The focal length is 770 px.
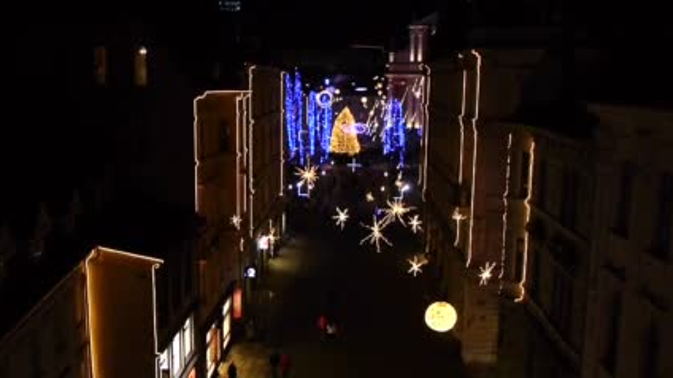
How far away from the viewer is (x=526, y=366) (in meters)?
21.4

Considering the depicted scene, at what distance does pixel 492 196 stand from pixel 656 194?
15.4 metres

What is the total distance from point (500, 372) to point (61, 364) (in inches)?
696

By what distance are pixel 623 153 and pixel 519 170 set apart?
8.39m

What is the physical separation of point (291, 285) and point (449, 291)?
10.5m

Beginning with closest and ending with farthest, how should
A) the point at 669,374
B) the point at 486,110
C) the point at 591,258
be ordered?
the point at 669,374, the point at 591,258, the point at 486,110

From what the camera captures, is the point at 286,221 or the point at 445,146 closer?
the point at 445,146

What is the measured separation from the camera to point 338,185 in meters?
75.8

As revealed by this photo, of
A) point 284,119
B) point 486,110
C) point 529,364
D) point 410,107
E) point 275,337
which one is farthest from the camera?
point 410,107

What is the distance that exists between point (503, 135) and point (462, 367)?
29.7ft

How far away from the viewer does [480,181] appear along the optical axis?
92.4ft

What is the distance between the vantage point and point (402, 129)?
262ft

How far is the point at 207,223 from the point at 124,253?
10.0m

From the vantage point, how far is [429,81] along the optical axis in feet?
150

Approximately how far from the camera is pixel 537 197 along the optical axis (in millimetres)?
21139

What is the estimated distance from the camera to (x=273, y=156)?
4741cm

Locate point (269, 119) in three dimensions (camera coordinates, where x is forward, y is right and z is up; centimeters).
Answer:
(4501, -394, 402)

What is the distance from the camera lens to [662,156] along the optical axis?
40.9ft

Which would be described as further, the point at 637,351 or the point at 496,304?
the point at 496,304

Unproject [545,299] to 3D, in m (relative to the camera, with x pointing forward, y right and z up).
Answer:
(20.17, 5.38, -2.86)

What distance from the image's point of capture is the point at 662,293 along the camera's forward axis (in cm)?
1241

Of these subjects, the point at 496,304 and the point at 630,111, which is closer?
the point at 630,111

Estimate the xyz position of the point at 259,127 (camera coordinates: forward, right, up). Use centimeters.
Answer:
(4100, -409, 324)
